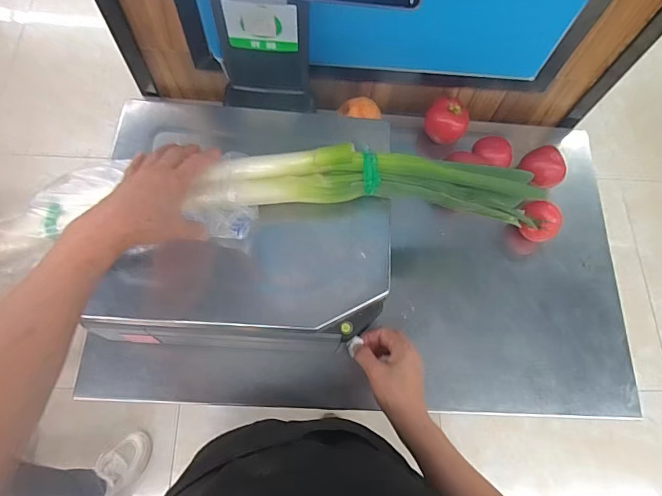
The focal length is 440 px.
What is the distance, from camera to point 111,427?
128.5cm

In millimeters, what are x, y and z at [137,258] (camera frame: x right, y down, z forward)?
(-225, 12, 516)

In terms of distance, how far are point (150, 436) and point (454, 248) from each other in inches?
42.57

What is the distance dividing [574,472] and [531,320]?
96.8 cm

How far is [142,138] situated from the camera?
58.0 cm

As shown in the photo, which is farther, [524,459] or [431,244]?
[524,459]

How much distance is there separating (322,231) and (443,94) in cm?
36.9

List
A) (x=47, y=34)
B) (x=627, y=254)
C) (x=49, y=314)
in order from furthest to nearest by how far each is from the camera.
(x=47, y=34) → (x=627, y=254) → (x=49, y=314)

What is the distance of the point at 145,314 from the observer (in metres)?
0.518

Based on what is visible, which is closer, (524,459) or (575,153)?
(575,153)

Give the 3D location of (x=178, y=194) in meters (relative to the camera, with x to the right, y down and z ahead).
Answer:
(-0.153, -0.053, 0.442)

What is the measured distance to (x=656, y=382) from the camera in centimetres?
139.2

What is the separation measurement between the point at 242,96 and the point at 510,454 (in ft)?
4.109

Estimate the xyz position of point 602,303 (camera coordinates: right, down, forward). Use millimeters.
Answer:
(422, 87, 675)

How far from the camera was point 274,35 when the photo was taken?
55.8 centimetres

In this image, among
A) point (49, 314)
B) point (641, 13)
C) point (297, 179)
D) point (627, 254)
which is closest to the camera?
point (49, 314)

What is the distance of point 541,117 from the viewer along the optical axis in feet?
2.619

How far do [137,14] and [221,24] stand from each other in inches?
6.23

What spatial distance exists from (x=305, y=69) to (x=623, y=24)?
1.466ft

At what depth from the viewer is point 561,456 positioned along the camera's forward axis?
131.6 centimetres

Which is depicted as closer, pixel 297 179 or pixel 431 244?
pixel 297 179

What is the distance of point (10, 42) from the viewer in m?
1.754

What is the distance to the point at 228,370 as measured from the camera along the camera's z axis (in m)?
0.620
